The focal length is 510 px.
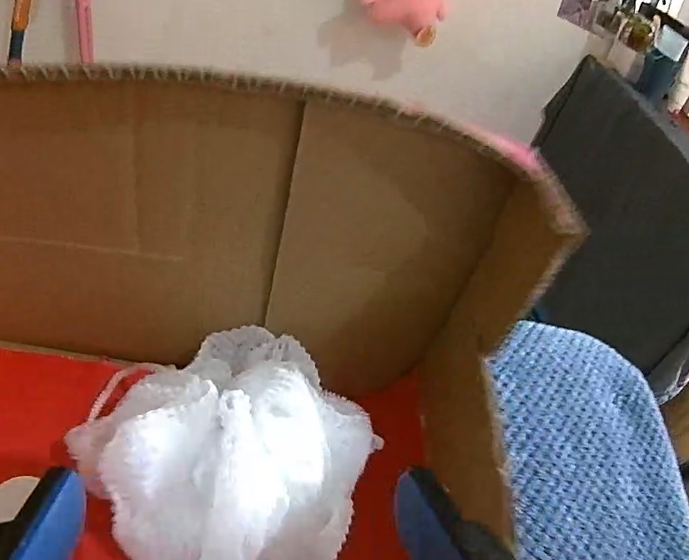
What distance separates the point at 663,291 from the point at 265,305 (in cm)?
72.6

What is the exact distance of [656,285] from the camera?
702 mm

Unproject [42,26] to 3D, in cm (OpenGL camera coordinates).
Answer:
(-62.7, 59.4, -89.4)

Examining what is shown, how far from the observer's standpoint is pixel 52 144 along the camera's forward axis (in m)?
0.13

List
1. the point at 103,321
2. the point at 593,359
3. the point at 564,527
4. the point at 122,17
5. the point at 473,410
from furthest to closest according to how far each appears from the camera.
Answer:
the point at 122,17 > the point at 593,359 > the point at 564,527 > the point at 103,321 > the point at 473,410

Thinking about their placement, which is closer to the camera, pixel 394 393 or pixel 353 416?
pixel 353 416

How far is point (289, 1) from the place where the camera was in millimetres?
939

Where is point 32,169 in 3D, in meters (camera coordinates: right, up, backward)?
(-0.096, 0.038, -0.137)

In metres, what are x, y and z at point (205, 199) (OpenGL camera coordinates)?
(-0.042, 0.025, -0.153)

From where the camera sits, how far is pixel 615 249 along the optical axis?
82.9 cm

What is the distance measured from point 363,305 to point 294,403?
5.4 centimetres

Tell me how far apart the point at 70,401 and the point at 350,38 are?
1.00 metres

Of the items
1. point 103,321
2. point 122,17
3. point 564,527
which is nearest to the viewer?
point 103,321

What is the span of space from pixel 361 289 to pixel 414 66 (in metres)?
1.00

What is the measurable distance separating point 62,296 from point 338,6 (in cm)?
96.6

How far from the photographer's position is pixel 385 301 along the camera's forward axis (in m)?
0.18

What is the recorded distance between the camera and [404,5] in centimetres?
87.2

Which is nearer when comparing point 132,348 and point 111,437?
point 111,437

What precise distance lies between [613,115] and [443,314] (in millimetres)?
906

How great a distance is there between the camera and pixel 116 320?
18.9 centimetres

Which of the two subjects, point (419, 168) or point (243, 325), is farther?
point (243, 325)

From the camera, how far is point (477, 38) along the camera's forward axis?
99.5 centimetres

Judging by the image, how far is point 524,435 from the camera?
246 mm
